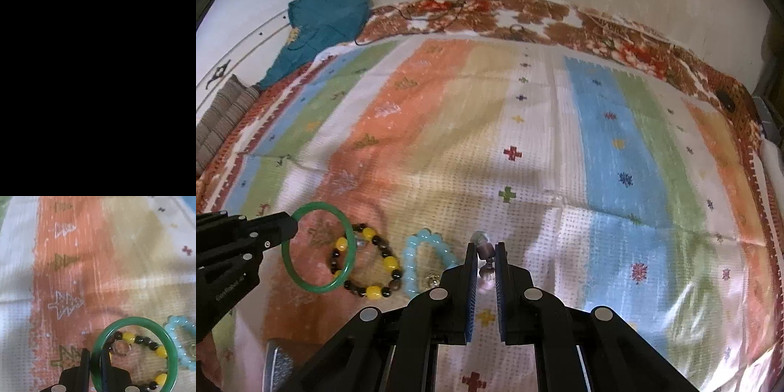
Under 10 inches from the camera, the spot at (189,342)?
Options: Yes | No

Yes

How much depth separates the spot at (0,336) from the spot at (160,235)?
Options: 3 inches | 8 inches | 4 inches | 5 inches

4 inches

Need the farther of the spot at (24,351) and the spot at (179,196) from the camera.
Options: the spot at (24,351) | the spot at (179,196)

the spot at (179,196)

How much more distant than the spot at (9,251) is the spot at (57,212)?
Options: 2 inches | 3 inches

2 inches

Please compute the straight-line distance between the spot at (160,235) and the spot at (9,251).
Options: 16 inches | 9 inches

9 inches

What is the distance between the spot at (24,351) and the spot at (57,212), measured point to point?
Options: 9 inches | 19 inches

9 inches

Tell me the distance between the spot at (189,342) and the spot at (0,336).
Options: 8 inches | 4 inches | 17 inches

8 inches

